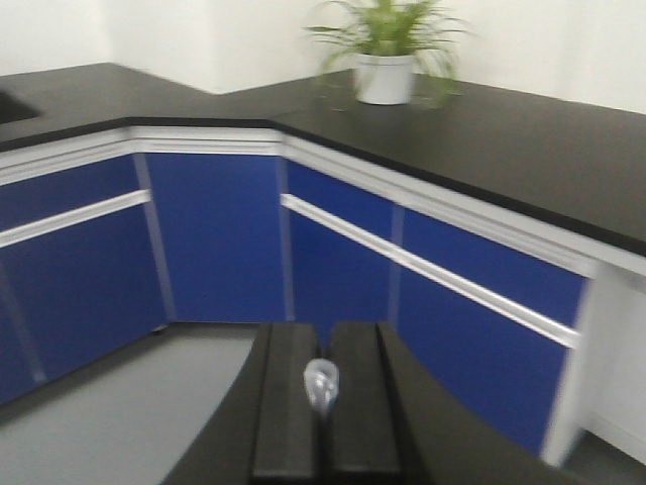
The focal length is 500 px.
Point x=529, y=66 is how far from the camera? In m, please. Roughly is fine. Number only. 1.4
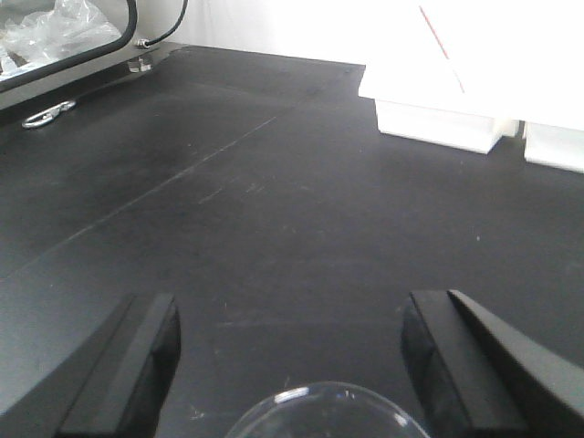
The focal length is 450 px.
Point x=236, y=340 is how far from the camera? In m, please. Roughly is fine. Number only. 0.3
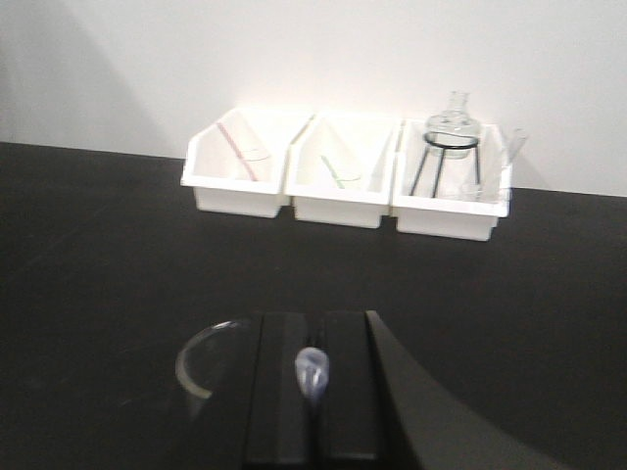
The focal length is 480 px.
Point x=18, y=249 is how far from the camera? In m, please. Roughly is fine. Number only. 0.7
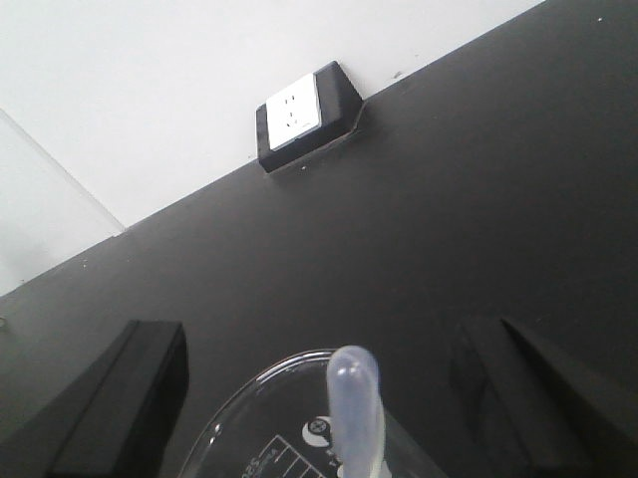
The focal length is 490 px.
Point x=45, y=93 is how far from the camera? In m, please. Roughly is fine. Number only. 0.8
